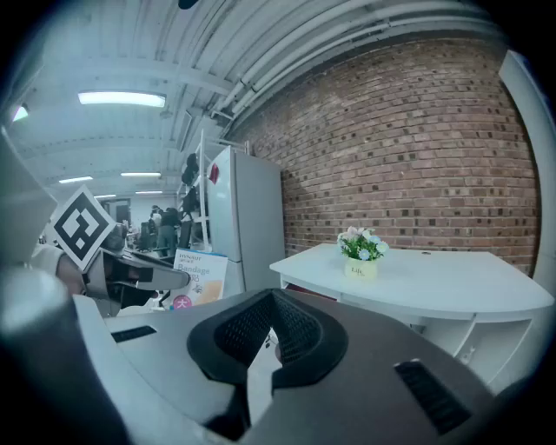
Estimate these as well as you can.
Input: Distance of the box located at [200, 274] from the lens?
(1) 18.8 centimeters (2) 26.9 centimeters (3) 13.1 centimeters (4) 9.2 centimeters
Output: (1) 18.8 centimeters
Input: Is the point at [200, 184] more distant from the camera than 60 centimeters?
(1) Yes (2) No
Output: (1) Yes
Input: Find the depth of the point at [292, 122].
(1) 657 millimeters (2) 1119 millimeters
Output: (2) 1119 millimeters
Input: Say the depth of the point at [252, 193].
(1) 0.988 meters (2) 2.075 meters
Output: (1) 0.988 meters
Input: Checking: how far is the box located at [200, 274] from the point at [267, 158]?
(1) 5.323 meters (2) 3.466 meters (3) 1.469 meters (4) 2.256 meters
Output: (3) 1.469 meters
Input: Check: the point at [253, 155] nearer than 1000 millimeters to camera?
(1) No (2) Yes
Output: (1) No
